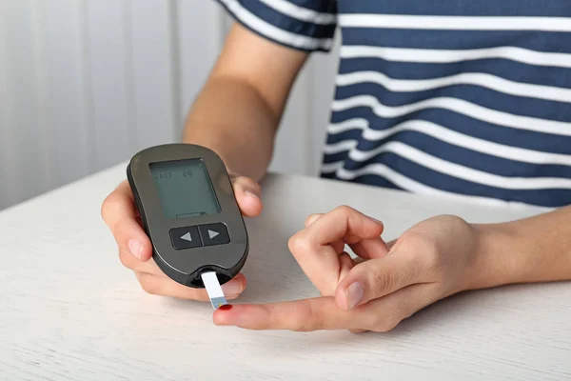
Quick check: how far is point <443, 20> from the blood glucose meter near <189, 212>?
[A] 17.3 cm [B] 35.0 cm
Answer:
[B] 35.0 cm
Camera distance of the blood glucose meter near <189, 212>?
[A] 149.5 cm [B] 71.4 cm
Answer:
[B] 71.4 cm
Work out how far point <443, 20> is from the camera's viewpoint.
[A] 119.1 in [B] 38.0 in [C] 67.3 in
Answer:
[B] 38.0 in
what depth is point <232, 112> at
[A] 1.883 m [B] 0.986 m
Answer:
[B] 0.986 m
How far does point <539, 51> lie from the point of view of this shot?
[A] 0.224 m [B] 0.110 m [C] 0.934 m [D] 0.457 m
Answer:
[C] 0.934 m
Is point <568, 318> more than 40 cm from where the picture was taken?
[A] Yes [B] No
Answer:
[A] Yes
